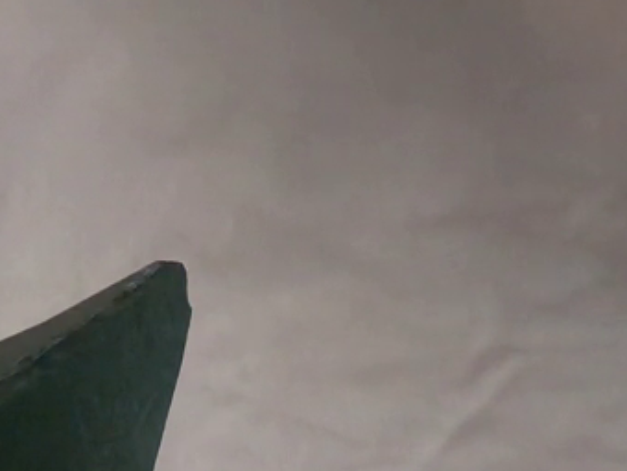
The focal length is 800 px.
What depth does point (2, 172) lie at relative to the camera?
23.1 centimetres

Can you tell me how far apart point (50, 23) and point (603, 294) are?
151mm

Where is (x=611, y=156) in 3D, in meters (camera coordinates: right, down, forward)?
(0.066, -0.018, 0.167)

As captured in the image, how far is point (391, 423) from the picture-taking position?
223mm

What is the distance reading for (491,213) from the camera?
183mm

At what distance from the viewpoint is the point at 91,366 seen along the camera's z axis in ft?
0.369

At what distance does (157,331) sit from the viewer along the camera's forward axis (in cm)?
13.8

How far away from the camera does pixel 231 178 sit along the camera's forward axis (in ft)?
0.673

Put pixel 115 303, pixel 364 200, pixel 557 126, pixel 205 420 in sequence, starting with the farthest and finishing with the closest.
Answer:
pixel 205 420 > pixel 364 200 > pixel 557 126 > pixel 115 303

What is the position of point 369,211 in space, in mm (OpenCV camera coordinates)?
(14, -6, 195)

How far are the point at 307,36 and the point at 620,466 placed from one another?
13.6 cm

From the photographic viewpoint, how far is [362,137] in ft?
0.611

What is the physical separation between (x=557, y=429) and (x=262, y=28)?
0.126 meters

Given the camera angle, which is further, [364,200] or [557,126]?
[364,200]

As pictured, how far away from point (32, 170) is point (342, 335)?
95mm

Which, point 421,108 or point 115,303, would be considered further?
point 421,108

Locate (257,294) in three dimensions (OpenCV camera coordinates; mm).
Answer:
(-15, 15, 219)

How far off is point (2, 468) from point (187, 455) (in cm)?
17.1

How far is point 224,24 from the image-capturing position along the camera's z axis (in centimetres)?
18.6

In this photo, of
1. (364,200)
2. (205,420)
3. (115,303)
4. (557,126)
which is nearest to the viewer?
(115,303)

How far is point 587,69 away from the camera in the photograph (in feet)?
0.527

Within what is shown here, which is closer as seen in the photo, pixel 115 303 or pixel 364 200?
pixel 115 303

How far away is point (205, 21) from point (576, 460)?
14.6cm
